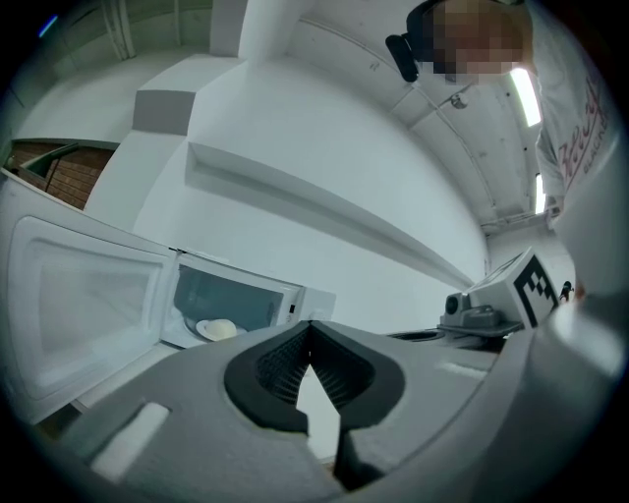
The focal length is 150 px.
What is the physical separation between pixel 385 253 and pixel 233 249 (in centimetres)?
99.4

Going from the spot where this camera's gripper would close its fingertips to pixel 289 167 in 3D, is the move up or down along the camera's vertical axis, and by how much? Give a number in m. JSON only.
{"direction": "up", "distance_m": 0.445}

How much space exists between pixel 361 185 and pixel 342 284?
604 mm

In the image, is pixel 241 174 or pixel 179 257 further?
pixel 241 174

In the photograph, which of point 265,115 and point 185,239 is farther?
point 265,115

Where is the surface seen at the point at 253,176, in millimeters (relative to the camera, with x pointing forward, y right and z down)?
(708, -314, -387)

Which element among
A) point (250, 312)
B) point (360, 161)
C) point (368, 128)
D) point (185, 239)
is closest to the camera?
point (250, 312)

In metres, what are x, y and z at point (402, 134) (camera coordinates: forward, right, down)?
(1.271, 1.016, -1.305)

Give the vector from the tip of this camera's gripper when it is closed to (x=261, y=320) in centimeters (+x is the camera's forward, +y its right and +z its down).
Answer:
(26.4, -14.7, 14.5)

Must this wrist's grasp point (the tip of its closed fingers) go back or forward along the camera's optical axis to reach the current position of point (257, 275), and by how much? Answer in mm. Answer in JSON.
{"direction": "forward", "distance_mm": 252}

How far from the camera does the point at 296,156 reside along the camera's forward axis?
67.5 centimetres

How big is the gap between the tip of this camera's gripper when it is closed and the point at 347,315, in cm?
83.5

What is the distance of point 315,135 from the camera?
753 mm

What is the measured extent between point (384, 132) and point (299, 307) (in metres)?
1.625

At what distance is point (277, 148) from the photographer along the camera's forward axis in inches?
25.26

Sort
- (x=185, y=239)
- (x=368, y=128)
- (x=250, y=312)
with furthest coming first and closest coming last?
(x=368, y=128) → (x=185, y=239) → (x=250, y=312)

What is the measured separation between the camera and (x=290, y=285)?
1.285 ft

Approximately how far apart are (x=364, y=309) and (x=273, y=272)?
2.040ft

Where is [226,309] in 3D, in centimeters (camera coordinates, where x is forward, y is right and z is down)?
(36.9, -24.3, 17.3)

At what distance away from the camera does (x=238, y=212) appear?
2.256 feet

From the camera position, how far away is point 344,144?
2.728 ft

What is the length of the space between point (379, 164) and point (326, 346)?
120.1 cm

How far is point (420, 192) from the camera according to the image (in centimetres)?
114.1

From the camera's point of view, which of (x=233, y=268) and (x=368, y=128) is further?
(x=368, y=128)

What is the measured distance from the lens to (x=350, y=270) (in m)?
0.890

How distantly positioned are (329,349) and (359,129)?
136.2cm

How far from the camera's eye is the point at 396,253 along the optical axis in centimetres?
108.3
